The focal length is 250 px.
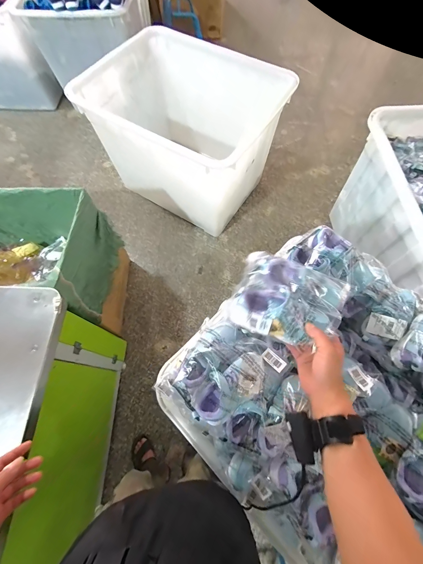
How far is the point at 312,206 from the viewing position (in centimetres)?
175.3

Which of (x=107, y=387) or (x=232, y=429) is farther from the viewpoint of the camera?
(x=107, y=387)

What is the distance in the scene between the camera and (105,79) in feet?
4.305

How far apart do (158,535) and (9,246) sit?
4.836 ft

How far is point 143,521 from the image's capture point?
1.130ft

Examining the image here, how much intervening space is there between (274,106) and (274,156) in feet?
2.382

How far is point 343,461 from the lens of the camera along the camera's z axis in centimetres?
33.9

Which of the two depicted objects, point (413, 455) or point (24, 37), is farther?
point (24, 37)

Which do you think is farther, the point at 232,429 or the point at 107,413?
the point at 107,413

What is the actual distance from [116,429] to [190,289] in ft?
2.684

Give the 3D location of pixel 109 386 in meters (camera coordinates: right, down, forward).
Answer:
(-0.444, 0.455, 1.091)

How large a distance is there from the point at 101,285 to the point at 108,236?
0.798 feet

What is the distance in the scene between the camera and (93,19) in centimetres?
152.4

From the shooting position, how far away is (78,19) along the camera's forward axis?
5.005 ft

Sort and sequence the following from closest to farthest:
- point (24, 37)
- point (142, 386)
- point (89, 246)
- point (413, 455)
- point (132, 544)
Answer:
1. point (132, 544)
2. point (413, 455)
3. point (89, 246)
4. point (142, 386)
5. point (24, 37)

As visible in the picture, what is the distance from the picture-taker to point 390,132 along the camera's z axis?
1.168 m

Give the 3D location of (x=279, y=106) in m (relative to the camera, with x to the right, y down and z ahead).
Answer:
(0.307, -0.800, 1.141)

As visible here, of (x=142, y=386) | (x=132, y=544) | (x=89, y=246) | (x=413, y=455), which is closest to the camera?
(x=132, y=544)

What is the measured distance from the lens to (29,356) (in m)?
0.677

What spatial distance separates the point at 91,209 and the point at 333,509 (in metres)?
1.173

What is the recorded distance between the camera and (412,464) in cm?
50.2

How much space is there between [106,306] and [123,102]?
1.097 m

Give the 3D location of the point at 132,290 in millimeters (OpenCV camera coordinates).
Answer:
(-481, 51, 1518)
